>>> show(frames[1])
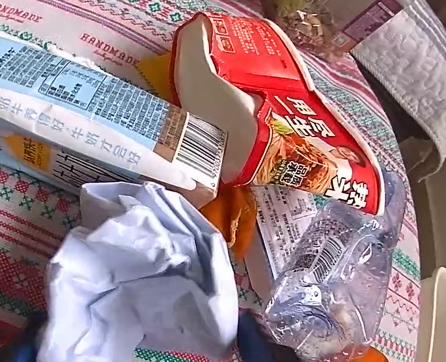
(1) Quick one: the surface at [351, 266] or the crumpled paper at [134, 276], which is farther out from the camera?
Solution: surface at [351, 266]
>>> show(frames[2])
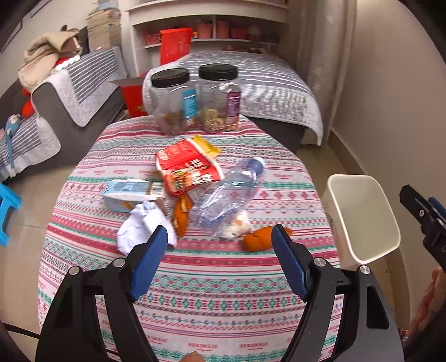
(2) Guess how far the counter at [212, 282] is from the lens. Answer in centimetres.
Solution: 22.2
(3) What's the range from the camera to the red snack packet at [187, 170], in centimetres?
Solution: 27.6
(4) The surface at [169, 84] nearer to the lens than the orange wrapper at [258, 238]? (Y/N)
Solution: N.
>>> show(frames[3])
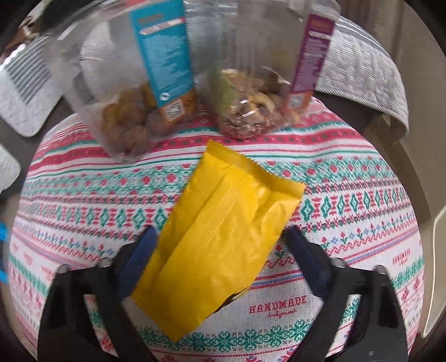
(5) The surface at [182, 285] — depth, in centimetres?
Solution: 7.4
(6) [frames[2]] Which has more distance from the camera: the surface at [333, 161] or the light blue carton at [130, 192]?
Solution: surface at [333, 161]
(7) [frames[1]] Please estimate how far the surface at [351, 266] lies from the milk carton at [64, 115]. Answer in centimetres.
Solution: 14.3
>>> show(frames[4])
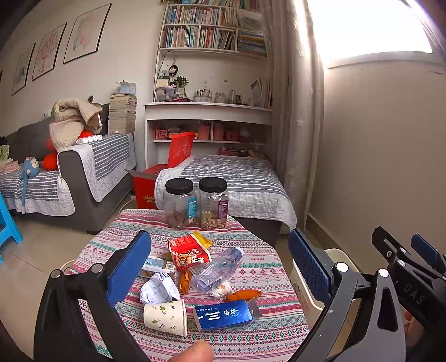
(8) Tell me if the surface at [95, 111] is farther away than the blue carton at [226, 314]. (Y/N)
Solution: Y.
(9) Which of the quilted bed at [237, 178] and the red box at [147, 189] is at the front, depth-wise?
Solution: quilted bed
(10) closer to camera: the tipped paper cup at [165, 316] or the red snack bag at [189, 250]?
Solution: tipped paper cup
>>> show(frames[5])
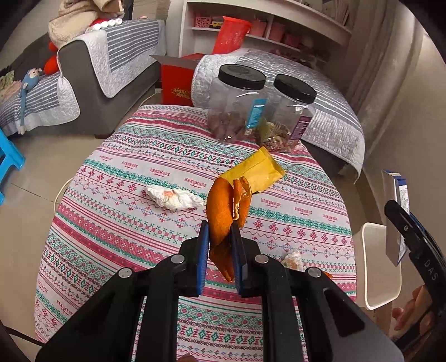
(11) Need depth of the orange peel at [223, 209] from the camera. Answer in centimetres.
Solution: 11.5
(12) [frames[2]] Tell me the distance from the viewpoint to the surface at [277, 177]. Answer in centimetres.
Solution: 34.4
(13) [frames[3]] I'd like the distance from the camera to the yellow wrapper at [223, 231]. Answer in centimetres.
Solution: 8.6
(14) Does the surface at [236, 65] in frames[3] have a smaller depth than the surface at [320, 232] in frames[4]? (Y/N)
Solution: Y.
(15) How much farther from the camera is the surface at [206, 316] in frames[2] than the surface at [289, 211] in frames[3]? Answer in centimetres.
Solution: 9.8
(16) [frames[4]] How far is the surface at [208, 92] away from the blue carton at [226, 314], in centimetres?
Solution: 146.9
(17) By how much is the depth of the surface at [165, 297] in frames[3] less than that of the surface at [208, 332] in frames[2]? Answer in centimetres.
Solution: 10.0
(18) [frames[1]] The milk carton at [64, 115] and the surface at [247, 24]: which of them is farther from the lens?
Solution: surface at [247, 24]
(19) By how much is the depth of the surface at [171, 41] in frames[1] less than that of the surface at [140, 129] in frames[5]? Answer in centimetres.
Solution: 15.1
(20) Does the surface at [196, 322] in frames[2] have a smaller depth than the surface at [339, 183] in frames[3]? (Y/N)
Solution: N.
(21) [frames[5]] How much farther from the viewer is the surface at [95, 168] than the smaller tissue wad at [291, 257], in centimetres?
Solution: 6.1
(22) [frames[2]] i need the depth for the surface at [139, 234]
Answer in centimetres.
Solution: 23.0
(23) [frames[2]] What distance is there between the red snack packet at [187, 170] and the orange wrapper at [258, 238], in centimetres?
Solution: 15.5
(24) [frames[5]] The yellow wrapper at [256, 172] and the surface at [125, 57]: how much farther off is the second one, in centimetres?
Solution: 20.4
